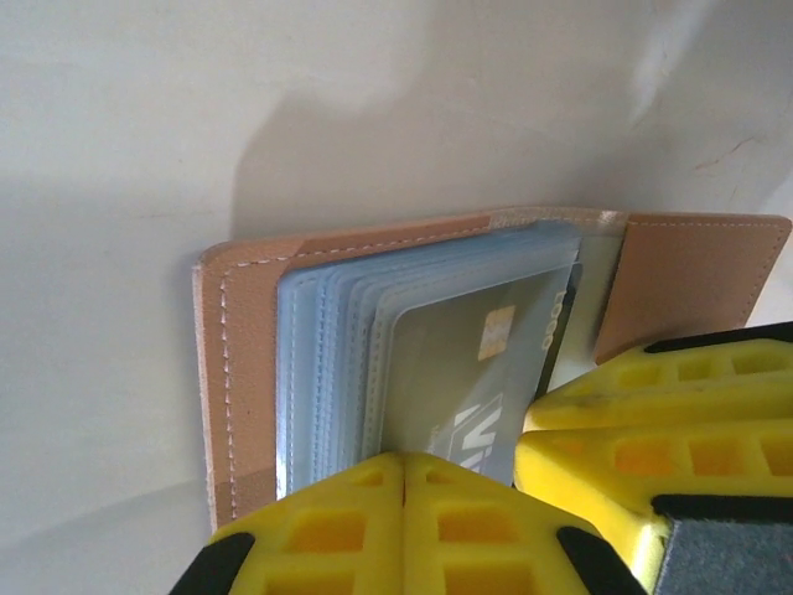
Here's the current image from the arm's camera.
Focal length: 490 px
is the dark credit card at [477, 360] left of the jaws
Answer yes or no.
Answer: no
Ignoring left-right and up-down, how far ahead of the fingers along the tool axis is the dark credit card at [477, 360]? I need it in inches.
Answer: 0.5in forward.
